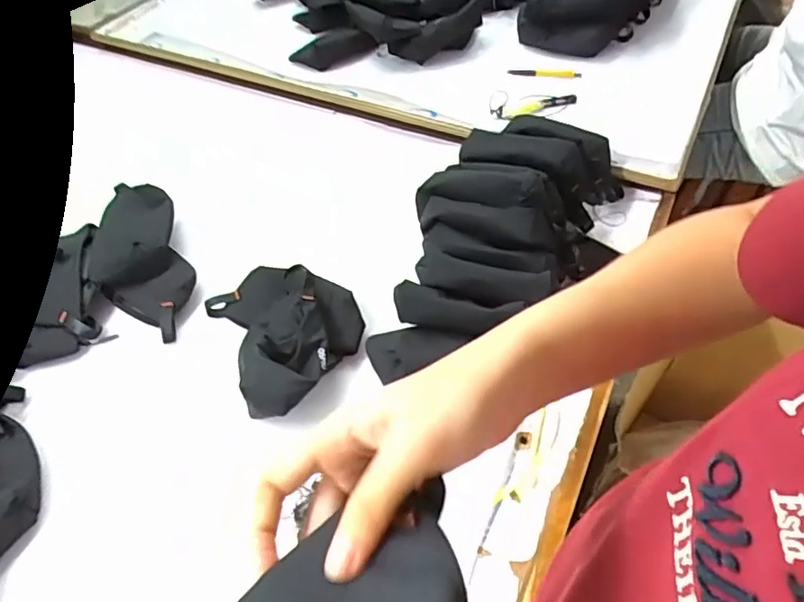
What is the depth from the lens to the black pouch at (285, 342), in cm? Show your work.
Edge pixels: (250, 272), (303, 399)
Real size across the line of sight ≈ 16.8 cm
Apparent size = √((303 − 250)² + (399 − 272)²) = 138 px
Focal length ≈ 550 px
Distance from the camera = focal length × real size ÷ apparent size = 550 × 16.8 ÷ 138 = 67.0 cm
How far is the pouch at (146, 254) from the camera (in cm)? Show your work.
Edge pixels: (163, 190), (164, 343)
Real size across the line of sight ≈ 20.9 cm
Apparent size = √((164 − 163)² + (343 − 190)²) = 153 px
Distance from the camera = focal length × real size ÷ apparent size = 550 × 20.9 ÷ 153 = 75.1 cm
